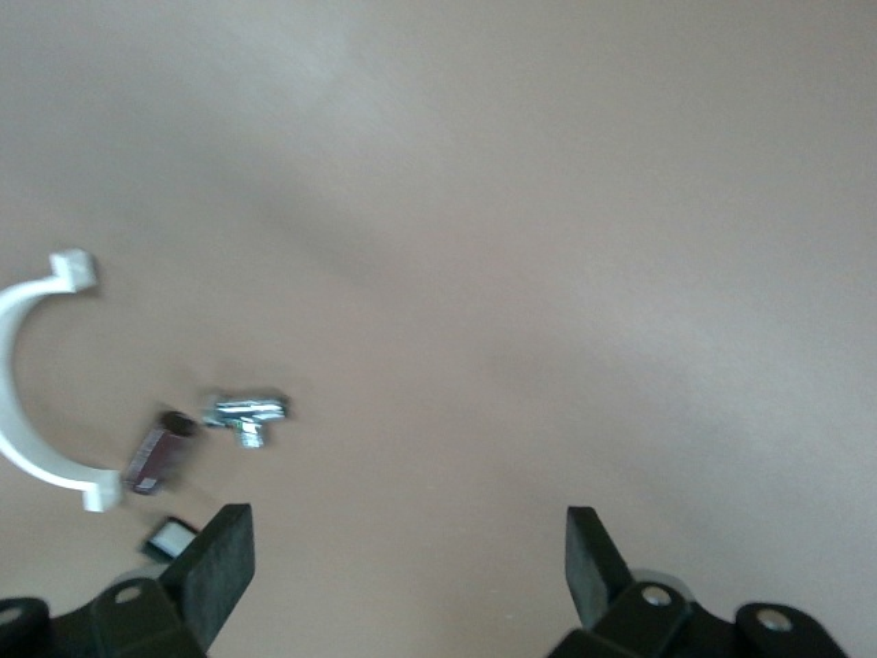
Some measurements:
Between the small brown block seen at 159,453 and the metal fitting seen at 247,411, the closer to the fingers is the metal fitting.
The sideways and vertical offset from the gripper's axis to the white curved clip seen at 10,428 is 12.9 in left and 1.3 in down.
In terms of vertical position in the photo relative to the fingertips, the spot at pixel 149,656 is further down.
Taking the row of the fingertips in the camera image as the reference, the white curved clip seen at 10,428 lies above it.
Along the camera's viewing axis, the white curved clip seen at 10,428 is 16.2 in out.
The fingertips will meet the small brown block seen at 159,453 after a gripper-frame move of 7.9 in left, 1.8 in down and 8.8 in forward.
